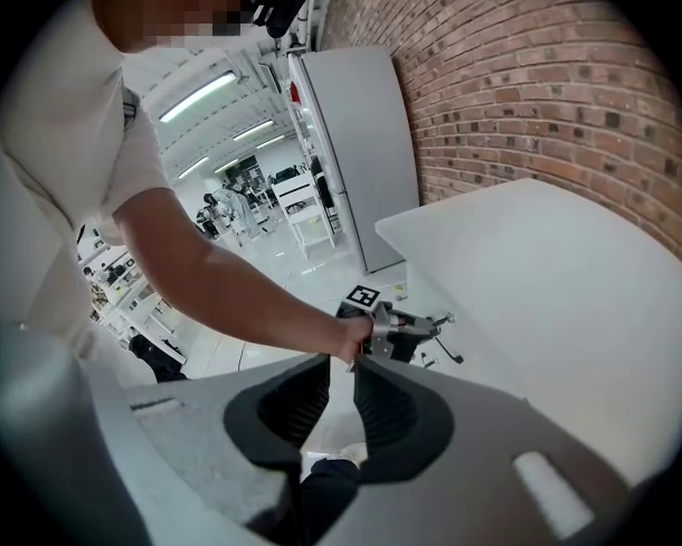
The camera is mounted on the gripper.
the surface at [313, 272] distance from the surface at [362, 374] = 160.7 centimetres
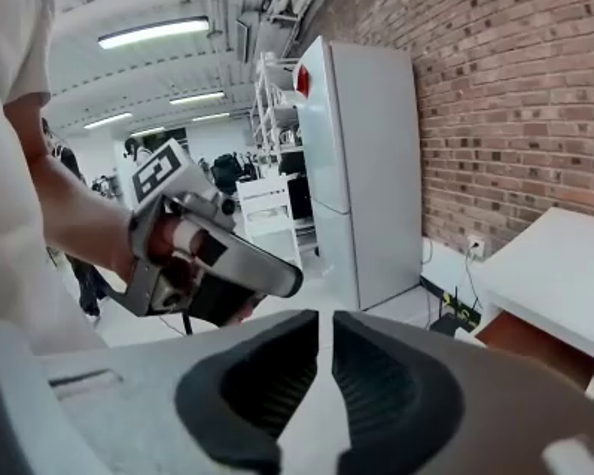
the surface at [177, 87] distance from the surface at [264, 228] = 497.5 centimetres
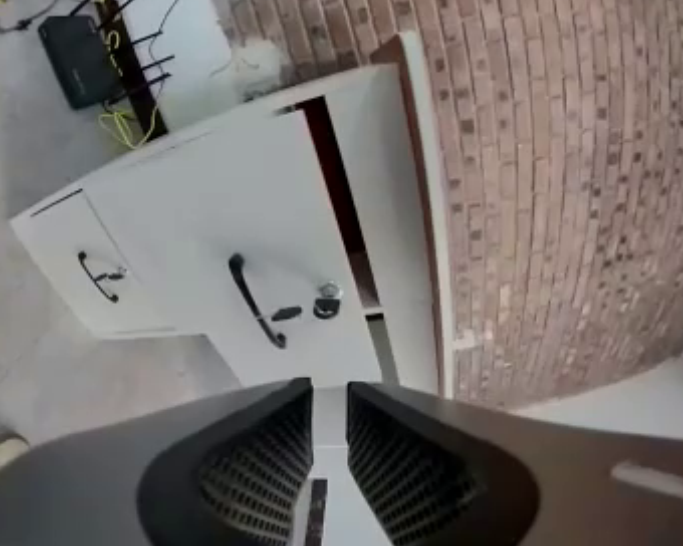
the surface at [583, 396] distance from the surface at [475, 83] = 194.7 centimetres
